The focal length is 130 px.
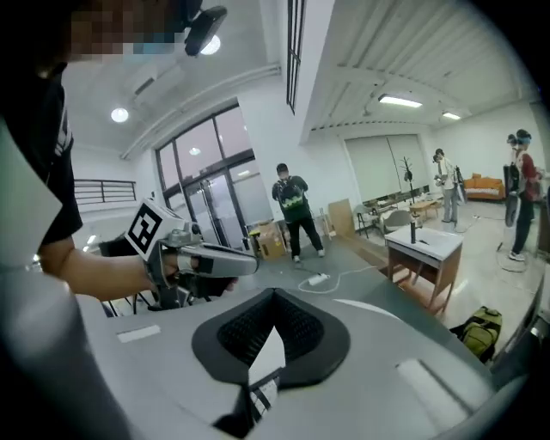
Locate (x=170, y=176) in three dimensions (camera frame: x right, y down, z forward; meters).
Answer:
(-3.570, -1.636, 3.665)

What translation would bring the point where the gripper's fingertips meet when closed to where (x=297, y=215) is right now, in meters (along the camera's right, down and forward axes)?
(0.393, -0.191, 1.973)

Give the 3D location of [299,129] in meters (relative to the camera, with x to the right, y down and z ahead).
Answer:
(0.559, -2.066, 2.451)

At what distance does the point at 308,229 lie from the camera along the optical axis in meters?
2.170

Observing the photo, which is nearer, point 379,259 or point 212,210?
point 379,259

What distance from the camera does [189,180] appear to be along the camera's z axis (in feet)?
11.851

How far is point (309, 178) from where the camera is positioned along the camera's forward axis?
3189 millimetres

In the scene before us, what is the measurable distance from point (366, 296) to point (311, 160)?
3155 mm

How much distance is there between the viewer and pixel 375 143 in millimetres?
2939

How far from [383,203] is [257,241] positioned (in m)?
3.414

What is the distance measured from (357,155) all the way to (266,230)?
10.806 ft

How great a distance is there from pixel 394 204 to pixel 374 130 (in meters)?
2.264

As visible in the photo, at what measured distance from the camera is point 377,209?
2.864 m

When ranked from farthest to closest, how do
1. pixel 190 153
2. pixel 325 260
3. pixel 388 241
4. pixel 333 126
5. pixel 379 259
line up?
1. pixel 190 153
2. pixel 333 126
3. pixel 325 260
4. pixel 379 259
5. pixel 388 241

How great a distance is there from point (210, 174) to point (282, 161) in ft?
7.180

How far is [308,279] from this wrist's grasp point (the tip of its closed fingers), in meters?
1.775

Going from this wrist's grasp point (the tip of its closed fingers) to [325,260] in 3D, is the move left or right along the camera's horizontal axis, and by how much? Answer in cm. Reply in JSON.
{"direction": "right", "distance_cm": 84.9}

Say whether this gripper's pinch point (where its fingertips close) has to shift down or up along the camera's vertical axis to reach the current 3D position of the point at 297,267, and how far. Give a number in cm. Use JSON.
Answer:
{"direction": "down", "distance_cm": 67.5}

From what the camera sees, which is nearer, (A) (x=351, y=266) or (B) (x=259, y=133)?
(A) (x=351, y=266)

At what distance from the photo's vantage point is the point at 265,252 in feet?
9.245

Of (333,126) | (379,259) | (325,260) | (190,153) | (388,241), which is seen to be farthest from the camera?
(190,153)

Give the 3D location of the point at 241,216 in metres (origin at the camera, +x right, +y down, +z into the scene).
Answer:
(-0.939, -0.200, 3.751)

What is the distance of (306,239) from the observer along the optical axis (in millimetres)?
2942

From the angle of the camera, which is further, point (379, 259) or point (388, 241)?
point (379, 259)

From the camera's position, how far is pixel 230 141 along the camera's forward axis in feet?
11.112

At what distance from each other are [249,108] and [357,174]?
355.8 cm

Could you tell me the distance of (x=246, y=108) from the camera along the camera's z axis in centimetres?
295.2
